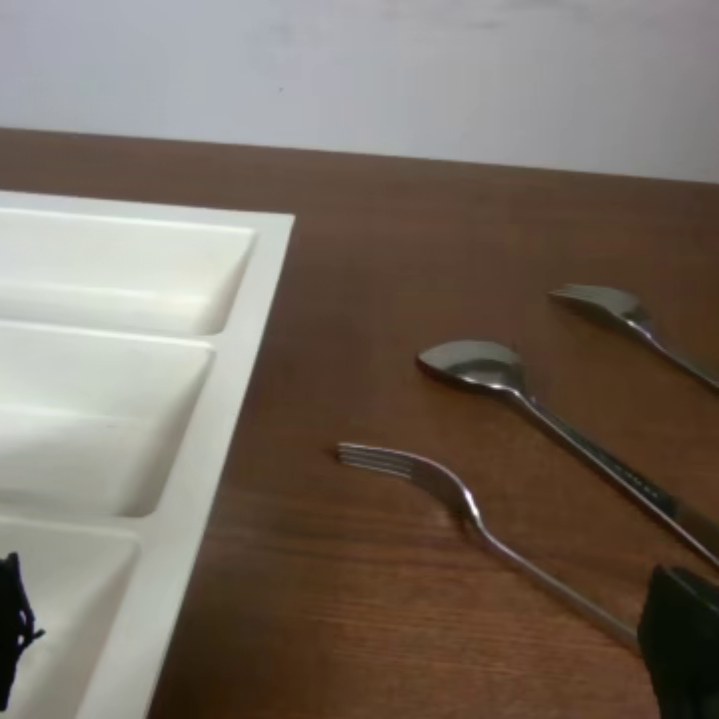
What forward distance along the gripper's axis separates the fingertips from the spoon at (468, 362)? 25cm
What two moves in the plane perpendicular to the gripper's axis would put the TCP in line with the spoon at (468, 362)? right by 8cm, down by 8cm
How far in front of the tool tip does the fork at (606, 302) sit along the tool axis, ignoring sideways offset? 31cm
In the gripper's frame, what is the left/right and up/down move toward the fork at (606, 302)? right by 17cm, down by 7cm
